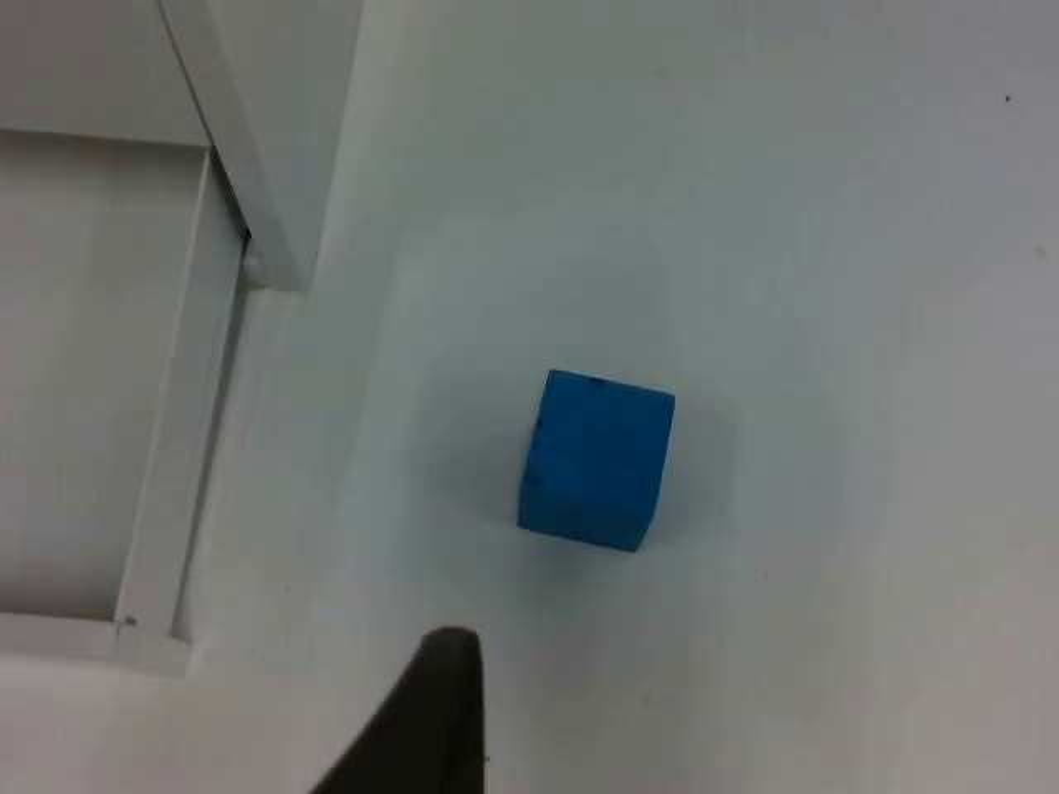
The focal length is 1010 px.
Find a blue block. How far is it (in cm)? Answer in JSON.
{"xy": [596, 459], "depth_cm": 37.1}
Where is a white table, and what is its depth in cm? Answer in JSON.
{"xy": [829, 247], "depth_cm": 47.9}
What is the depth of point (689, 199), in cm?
48.8
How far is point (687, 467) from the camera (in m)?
0.427
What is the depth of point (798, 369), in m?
0.449
